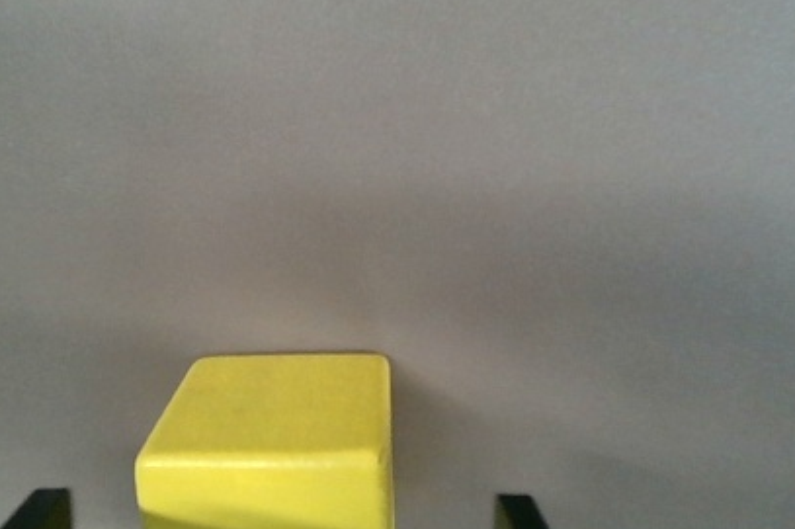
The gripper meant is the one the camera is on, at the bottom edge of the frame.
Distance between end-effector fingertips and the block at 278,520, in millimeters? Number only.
20

